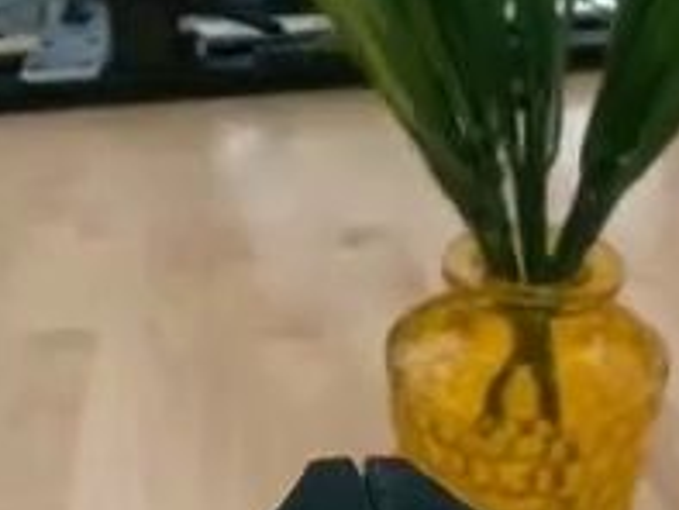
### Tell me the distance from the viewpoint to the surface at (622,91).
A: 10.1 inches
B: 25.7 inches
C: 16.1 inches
A

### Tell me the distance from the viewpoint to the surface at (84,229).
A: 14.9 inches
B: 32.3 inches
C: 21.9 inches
C

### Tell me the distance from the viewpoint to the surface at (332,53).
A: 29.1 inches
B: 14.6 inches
A

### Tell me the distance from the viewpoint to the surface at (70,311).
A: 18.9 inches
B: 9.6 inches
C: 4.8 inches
A

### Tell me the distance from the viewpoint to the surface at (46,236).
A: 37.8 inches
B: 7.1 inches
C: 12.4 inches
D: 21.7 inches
D

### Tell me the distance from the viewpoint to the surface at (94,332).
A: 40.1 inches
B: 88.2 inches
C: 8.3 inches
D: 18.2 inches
D

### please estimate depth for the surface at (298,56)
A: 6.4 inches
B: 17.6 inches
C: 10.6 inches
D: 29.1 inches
D

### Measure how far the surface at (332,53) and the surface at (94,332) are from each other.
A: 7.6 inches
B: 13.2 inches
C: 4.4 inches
B

